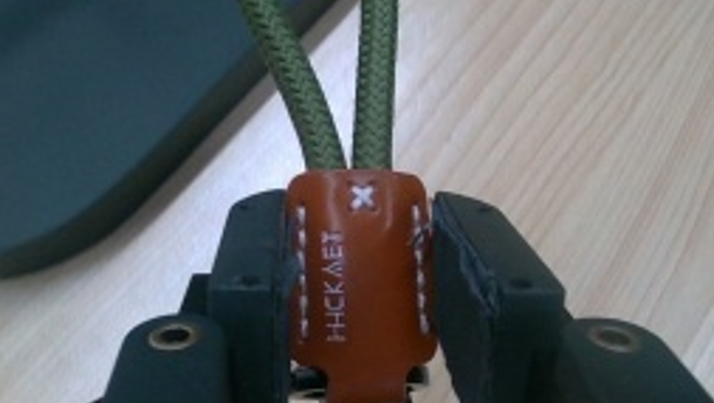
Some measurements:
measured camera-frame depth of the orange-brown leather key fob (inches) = 3.7
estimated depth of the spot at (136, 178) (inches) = 8.2
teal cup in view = No
